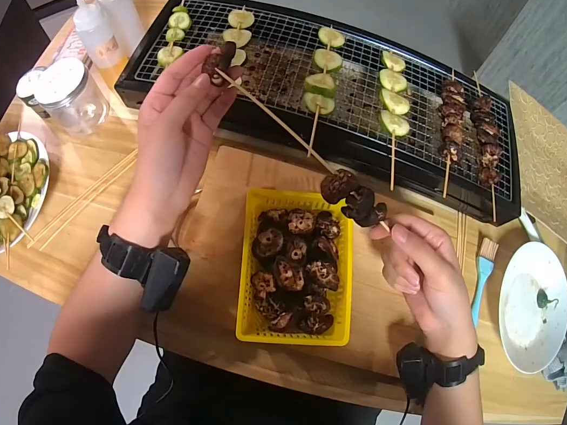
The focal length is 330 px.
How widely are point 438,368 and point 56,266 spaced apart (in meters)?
0.511

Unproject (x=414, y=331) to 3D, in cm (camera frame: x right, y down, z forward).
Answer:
(17.6, 14.8, 39.1)

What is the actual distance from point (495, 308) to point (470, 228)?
131 millimetres

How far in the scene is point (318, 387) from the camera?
1.209ft

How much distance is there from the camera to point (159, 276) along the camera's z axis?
0.302 metres

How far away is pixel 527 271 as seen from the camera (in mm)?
439

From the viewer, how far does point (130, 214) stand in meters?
0.299

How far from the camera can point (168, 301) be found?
0.318m

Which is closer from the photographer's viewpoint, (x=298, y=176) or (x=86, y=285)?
(x=86, y=285)

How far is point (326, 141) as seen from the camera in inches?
17.52

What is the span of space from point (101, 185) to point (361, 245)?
0.362 meters

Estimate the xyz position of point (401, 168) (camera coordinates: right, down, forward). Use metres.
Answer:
(0.169, -0.063, 0.448)

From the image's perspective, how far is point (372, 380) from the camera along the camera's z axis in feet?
1.232

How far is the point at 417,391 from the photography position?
0.345 m

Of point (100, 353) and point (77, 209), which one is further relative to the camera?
point (77, 209)

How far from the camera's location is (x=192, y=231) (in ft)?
1.292

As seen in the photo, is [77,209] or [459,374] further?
[77,209]

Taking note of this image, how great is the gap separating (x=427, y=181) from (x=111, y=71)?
50.2 cm

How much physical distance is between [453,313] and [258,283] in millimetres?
213

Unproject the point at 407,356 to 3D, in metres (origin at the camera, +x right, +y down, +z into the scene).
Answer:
(0.147, 0.156, 0.332)

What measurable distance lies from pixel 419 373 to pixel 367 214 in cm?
19.9
